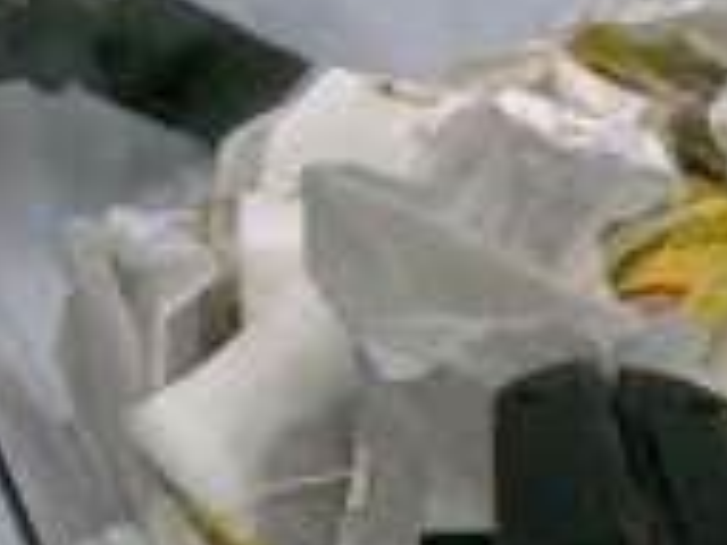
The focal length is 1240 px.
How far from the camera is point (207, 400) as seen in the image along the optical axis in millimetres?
155

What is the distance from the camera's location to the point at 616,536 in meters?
0.082

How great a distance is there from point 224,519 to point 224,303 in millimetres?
31

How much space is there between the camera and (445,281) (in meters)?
0.132

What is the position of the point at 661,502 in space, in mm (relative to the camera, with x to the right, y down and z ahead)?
(22, 17, 88)

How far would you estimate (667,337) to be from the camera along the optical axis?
0.125 meters

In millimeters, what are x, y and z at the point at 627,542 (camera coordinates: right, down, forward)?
(18, 19, 83)

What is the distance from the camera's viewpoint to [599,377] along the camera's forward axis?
0.119 meters

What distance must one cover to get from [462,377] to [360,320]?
2.3 centimetres

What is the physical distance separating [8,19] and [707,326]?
0.382ft

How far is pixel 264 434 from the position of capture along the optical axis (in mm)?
154

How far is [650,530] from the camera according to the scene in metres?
0.086

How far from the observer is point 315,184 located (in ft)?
0.444

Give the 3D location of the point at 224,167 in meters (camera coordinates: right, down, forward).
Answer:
(-0.020, -0.015, 0.188)

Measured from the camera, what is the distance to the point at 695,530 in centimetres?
8.1
